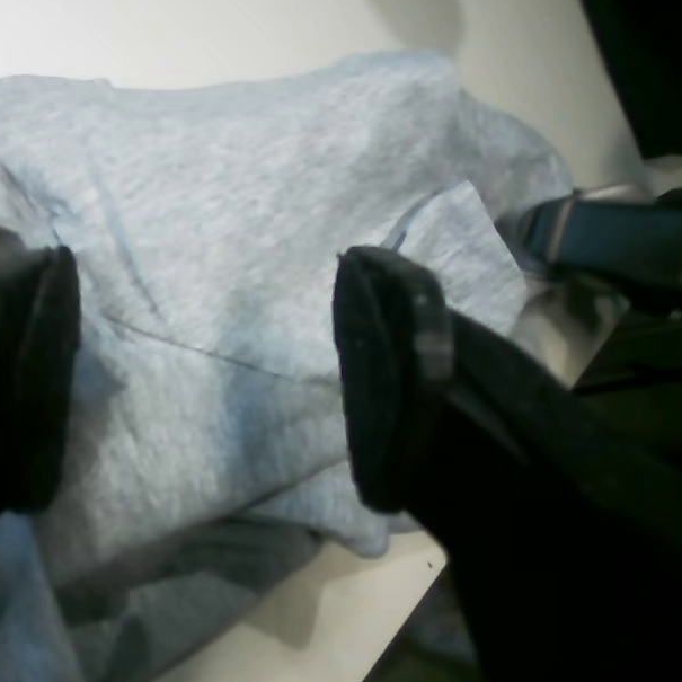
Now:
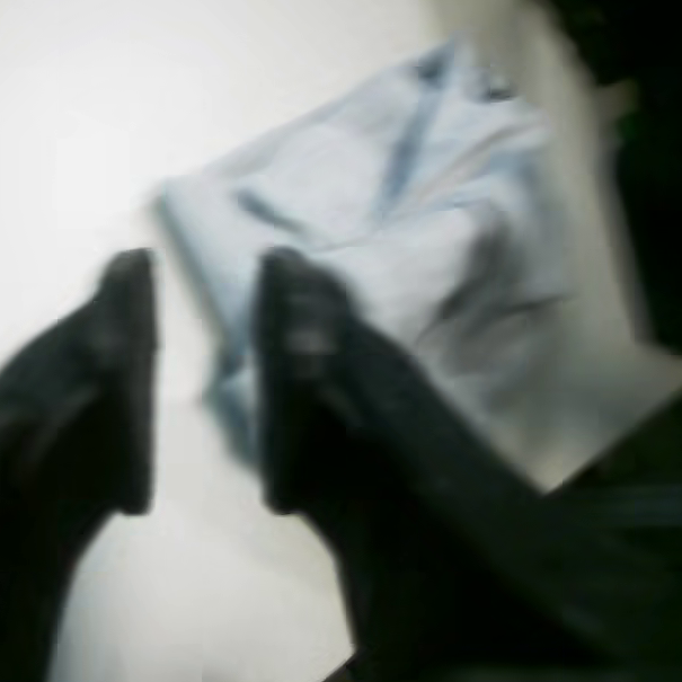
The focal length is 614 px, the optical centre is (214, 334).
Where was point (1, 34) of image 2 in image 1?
out of view
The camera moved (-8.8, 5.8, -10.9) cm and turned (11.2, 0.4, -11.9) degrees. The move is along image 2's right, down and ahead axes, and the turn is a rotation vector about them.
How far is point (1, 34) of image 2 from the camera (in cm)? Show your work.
In image 1: out of view, so can't triangulate
Depth by eye ≈ 23.1 cm
